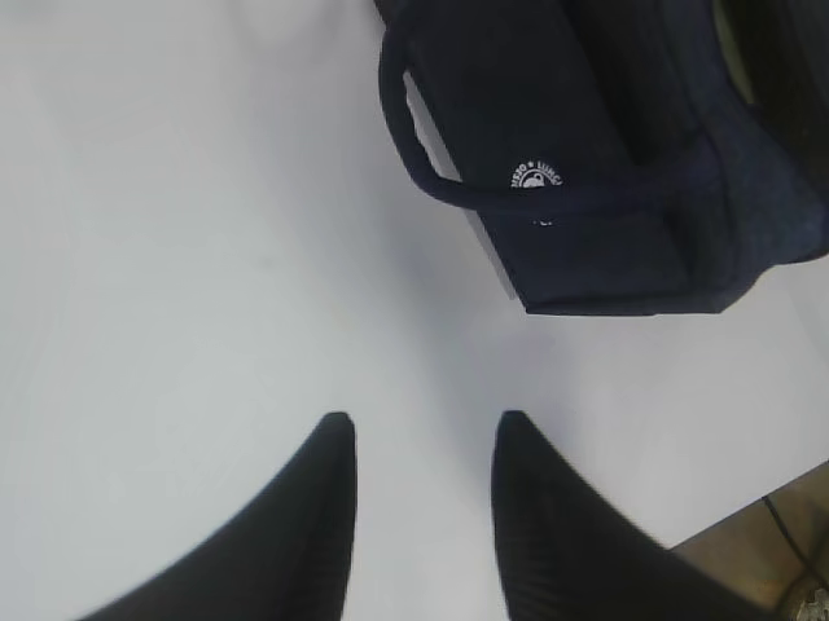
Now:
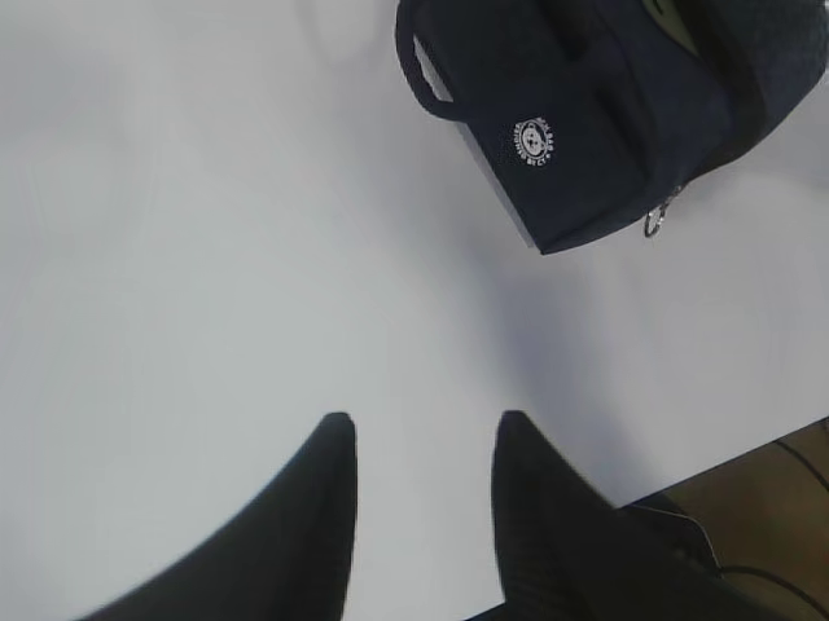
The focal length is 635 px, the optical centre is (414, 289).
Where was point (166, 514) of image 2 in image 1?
out of view
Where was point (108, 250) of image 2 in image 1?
out of view
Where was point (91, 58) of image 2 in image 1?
out of view
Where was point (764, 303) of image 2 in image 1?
[751, 364]
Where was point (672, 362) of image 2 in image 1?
[653, 434]
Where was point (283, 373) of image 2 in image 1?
[201, 474]
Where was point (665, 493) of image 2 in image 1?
hidden
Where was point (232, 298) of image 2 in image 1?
[129, 379]
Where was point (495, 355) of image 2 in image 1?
[464, 436]
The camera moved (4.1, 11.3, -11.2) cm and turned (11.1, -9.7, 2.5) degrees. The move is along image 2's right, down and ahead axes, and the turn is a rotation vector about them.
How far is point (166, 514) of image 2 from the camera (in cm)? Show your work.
In image 1: out of view, so can't triangulate
Estimated depth ≈ 42.7 cm
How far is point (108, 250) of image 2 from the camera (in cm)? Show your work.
In image 1: out of view, so can't triangulate
Estimated depth ≈ 45.1 cm
